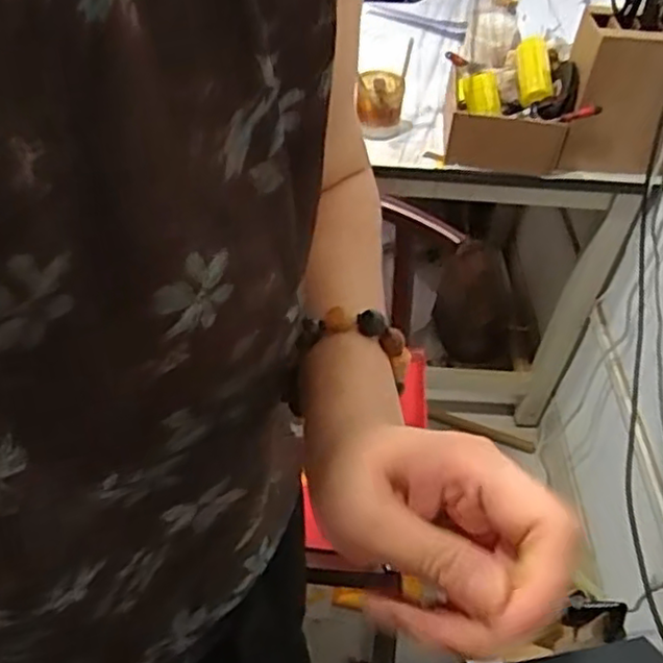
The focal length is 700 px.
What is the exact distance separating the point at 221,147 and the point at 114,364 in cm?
8.5

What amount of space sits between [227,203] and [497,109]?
969 millimetres

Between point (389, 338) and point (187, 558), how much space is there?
15.4cm

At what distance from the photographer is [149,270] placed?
23.6cm

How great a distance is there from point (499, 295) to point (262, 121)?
5.425 ft

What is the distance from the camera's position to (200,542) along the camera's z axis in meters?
0.358

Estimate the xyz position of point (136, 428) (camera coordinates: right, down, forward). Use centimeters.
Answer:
(-7.5, 3.8, 26.8)

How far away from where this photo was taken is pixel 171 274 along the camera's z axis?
0.795ft

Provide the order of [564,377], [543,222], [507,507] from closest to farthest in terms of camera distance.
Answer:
[507,507] → [564,377] → [543,222]

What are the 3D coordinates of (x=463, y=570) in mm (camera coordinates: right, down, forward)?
(45, 82, 238)

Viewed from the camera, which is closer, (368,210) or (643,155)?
(368,210)

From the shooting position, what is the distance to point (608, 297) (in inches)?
52.77

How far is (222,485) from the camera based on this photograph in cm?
33.3

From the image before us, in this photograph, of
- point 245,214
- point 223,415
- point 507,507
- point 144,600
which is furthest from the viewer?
point 144,600

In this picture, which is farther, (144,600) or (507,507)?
(144,600)

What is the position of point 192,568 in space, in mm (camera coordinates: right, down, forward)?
(-74, 126, 370)

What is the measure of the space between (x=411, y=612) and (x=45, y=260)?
174mm

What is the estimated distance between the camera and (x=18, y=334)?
21.8cm

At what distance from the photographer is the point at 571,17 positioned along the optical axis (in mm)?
1634

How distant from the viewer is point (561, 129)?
111.8 cm

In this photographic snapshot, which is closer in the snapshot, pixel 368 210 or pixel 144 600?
pixel 144 600

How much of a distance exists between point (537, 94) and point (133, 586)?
40.61 inches

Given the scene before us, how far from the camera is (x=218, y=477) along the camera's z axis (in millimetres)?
327
